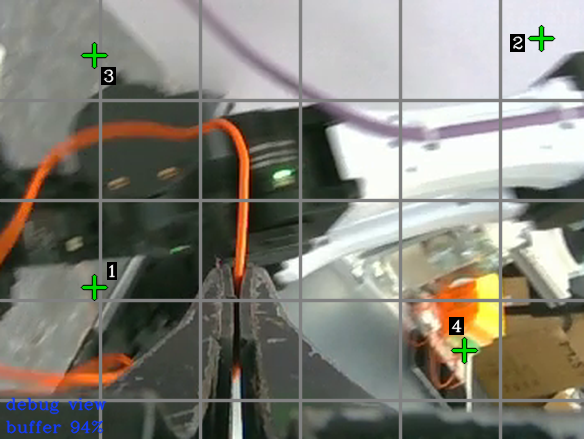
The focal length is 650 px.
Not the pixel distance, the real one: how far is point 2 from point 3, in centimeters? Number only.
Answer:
46.7
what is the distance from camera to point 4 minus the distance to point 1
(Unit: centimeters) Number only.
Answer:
47.2
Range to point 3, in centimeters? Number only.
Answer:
66.1
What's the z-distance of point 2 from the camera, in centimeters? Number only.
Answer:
68.2
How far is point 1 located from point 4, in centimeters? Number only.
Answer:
65.9
